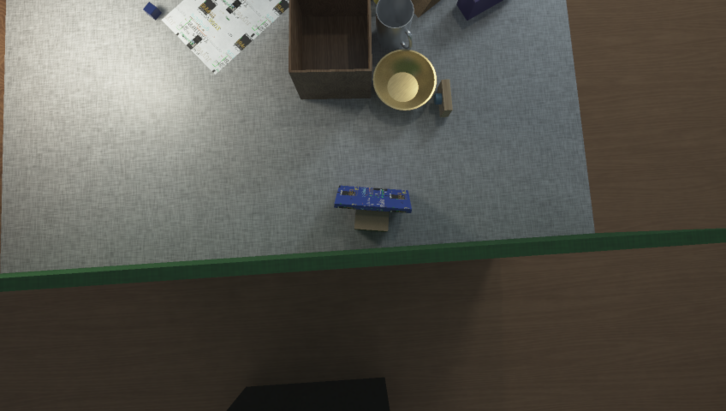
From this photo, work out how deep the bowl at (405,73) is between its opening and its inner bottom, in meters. About 0.045 m
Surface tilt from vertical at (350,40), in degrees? About 90°
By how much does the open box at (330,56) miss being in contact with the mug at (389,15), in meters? About 0.013 m
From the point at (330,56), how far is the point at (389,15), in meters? About 0.181 m
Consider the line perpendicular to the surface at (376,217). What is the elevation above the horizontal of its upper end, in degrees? About 90°
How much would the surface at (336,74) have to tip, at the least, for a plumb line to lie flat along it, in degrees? About 2°
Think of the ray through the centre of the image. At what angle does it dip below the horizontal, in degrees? About 85°
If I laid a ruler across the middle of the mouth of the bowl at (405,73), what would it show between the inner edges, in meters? About 0.147 m
